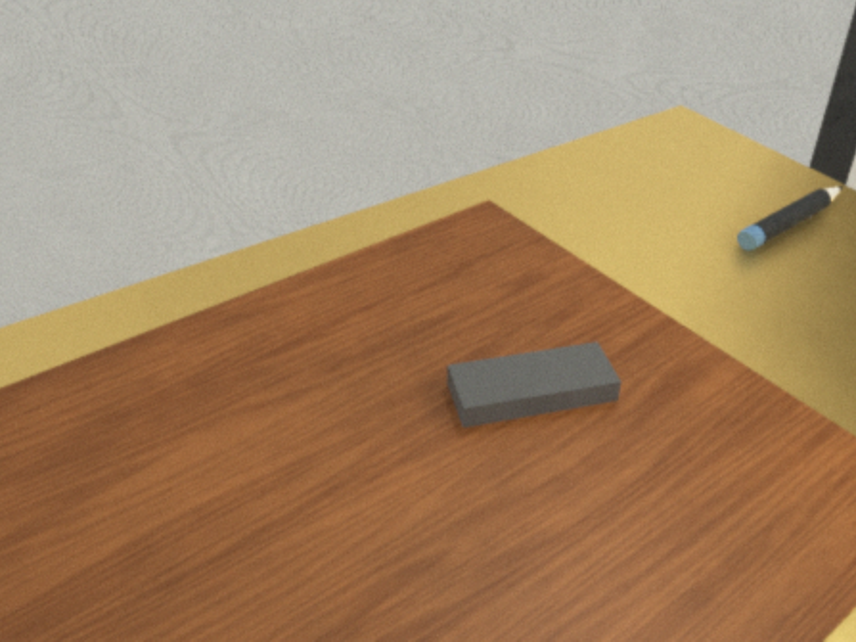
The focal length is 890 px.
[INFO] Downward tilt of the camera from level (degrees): 38°
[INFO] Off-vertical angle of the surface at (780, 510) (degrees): 90°
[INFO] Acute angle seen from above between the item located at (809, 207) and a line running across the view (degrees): 38°
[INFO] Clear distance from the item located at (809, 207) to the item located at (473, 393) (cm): 13.5 cm
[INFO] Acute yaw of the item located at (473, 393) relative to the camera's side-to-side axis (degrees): 13°
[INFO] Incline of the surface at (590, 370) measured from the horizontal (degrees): 0°
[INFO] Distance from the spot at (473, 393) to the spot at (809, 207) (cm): 25.5 cm
